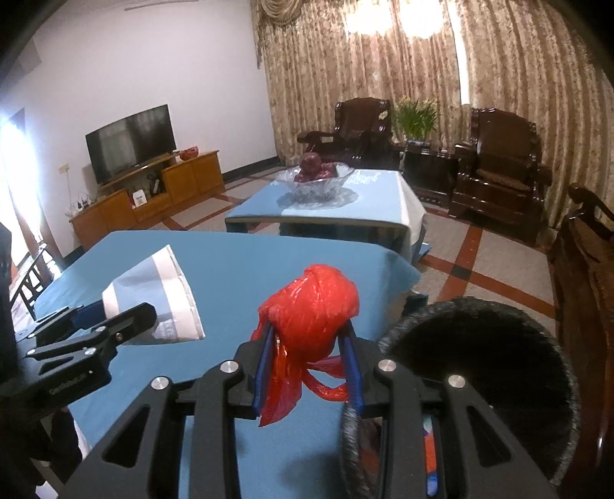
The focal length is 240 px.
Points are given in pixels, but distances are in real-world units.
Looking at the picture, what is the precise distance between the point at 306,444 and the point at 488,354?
297 mm

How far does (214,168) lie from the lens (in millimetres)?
2744

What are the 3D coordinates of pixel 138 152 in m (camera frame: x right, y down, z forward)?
(-1.986, -1.284, 2.024)

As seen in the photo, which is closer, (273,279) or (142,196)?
(273,279)

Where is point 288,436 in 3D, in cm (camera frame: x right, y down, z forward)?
(-2.1, 18.8, 20.2)

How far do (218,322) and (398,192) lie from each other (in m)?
0.699

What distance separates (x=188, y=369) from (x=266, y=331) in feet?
0.881

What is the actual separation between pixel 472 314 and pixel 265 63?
4.381 meters

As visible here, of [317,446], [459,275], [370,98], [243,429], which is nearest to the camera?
[317,446]

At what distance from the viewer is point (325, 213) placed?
2.138 ft

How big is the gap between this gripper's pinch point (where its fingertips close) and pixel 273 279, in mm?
311

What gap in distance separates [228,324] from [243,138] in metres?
3.665

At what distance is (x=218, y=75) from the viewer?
8.178ft

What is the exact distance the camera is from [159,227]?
2198 millimetres

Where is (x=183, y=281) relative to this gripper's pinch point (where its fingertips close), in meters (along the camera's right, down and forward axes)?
(-0.097, -0.021, 0.036)

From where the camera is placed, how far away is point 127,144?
6.181 feet

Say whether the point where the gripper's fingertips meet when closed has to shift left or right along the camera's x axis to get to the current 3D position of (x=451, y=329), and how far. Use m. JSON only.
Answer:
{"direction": "right", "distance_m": 0.204}

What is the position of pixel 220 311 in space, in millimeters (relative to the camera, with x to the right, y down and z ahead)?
(-147, 84, 378)

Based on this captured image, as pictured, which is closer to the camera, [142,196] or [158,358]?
[158,358]

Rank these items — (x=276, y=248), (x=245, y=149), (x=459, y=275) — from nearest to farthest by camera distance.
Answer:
1. (x=276, y=248)
2. (x=459, y=275)
3. (x=245, y=149)

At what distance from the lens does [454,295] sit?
3.164 ft

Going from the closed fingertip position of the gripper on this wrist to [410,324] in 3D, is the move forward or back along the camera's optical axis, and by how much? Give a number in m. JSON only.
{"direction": "forward", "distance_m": 0.144}

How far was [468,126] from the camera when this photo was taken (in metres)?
1.671

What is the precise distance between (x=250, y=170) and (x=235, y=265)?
3496mm

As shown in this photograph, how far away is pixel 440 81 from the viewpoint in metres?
1.581

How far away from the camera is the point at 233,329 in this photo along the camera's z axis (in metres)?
0.342

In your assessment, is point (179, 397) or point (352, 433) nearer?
point (179, 397)
